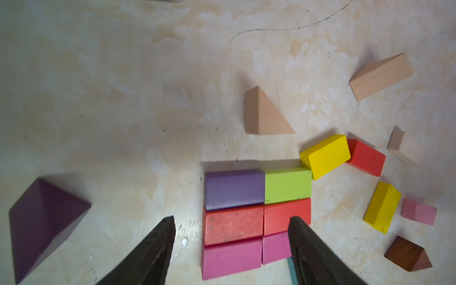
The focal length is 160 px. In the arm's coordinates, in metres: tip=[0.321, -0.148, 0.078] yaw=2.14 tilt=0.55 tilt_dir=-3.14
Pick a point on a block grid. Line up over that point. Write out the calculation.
Block grid: at (256, 205)
Where the gripper would land: (211, 195)
Gap right in the image ≈ 0.049 m
Gap up in the image ≈ -0.017 m
Image right, in the arm's axes = (cos(yaw), sin(yaw)) = (cos(2.14), sin(2.14)) = (-0.539, 0.842)
Image up, in the arm's axes = (-sin(yaw), cos(yaw)) = (-0.842, -0.539)
Move = gap right * image right + gap up * image up = 0.049 * (-0.539, 0.842) + (-0.017) * (-0.842, -0.539) = (-0.012, 0.050) m
Target = tip + move = (0.321, -0.148) + (-0.012, 0.050) = (0.309, -0.098) m
Distance to move = sqrt((-0.012)^2 + 0.050^2) = 0.051 m
Already lined up (within 0.02 m)? 0.051 >= 0.02, so no
